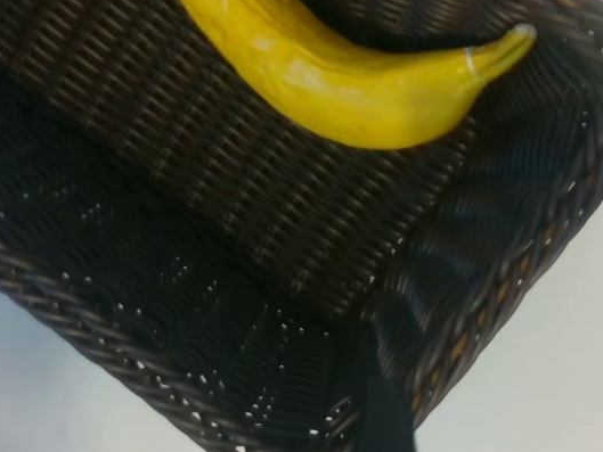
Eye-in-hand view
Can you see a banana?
yes
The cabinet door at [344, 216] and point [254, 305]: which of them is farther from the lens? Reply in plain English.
I'd need a view that shows the cabinet door, and this one doesn't.
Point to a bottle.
The camera can't see the bottle from here.
